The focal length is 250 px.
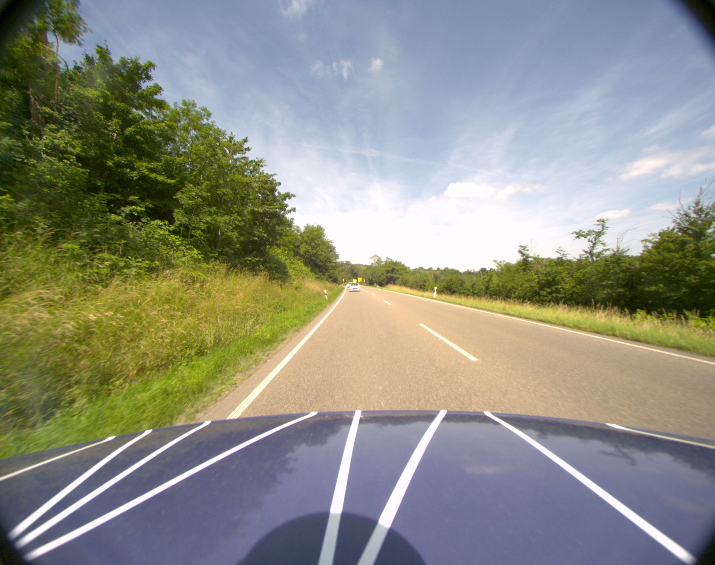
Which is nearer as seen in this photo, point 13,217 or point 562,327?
point 13,217

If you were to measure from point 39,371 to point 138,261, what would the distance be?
5.15 m

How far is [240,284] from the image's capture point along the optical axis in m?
12.3

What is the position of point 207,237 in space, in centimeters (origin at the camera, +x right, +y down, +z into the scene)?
(-843, -264, 1399)

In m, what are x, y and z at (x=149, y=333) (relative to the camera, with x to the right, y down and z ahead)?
(-4.57, 1.05, 5.49)

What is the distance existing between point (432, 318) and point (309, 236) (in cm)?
3597

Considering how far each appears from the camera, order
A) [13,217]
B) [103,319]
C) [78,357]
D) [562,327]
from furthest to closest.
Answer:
[562,327] > [13,217] > [103,319] > [78,357]

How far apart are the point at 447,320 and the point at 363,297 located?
17372 mm

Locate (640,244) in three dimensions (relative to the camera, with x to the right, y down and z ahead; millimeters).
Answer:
(21622, -3158, 19258)

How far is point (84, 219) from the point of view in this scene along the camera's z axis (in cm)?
704

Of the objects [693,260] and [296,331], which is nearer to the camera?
[296,331]

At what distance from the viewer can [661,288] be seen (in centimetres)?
1586

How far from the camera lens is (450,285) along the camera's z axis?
38585 mm

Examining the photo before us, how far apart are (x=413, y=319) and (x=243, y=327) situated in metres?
6.80

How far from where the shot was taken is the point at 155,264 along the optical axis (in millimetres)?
7778

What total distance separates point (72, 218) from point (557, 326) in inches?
579

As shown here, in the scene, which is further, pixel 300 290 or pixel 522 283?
pixel 522 283

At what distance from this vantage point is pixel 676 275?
14455mm

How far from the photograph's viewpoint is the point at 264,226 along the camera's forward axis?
57.8 ft

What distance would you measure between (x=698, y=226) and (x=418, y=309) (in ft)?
54.3

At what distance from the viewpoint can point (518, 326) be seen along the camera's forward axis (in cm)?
902

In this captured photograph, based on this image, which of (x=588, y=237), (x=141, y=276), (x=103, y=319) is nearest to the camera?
(x=103, y=319)

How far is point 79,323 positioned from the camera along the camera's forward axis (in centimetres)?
410
